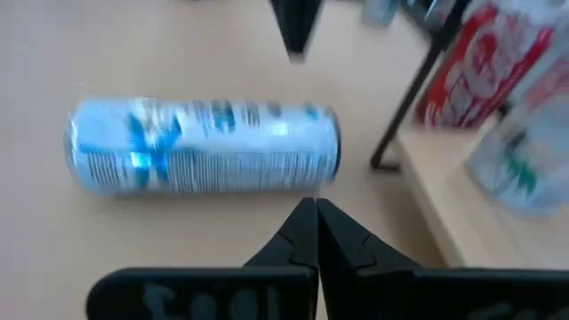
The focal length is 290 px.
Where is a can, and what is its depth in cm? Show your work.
Location: (204, 146)
Edge pixels: (65, 146), (340, 142)
Size in pixels = √((340 − 65)² + (146 − 142)²) = 275 px
Real size ≈ 16.3 cm
Depth = focal length × real size / size in pixels = 290 × 16.3 / 275 = 17.2 cm
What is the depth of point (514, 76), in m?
0.230
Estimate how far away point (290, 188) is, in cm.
20.6
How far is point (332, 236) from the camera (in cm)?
7.5
